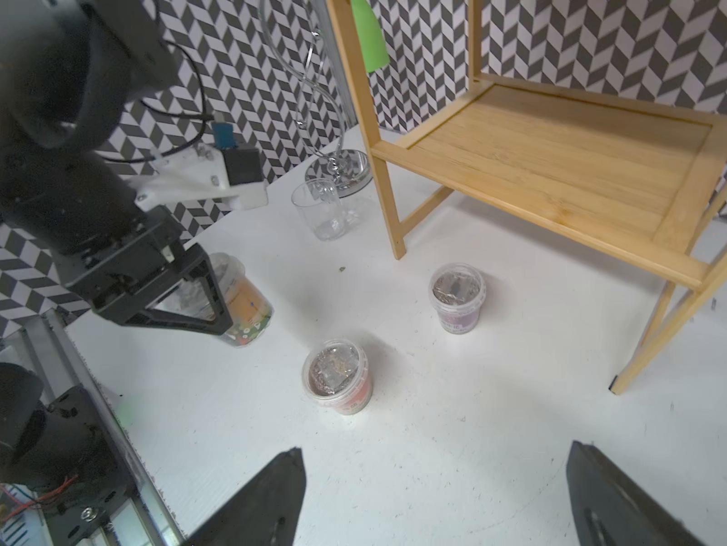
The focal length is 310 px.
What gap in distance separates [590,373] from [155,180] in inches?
16.77

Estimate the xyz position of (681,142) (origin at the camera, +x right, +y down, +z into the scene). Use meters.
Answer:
(0.310, -0.120, 0.258)

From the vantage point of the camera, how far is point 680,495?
224 millimetres

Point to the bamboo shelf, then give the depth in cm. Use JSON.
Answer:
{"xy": [546, 156], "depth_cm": 29.1}

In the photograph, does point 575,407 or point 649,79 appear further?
point 649,79

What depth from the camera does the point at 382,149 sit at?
0.354m

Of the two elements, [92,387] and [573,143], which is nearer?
[573,143]

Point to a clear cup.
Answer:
[320,208]

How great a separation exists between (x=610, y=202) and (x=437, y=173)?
15.5cm

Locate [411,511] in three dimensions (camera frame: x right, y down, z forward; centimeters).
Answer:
(4.6, 20.7, 27.4)

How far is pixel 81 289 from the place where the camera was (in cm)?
20.0

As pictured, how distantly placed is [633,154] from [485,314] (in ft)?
0.722

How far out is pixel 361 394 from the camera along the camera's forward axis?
328mm

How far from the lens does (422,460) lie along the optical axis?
0.297 metres

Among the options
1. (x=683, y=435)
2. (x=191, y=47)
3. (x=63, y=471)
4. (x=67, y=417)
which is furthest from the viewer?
(x=191, y=47)

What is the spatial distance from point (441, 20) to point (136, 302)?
59.7cm

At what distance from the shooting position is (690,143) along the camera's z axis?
0.838ft

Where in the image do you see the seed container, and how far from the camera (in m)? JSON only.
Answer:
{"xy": [245, 307], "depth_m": 0.332}

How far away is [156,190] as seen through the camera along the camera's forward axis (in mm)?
227

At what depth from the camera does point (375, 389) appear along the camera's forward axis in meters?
0.354
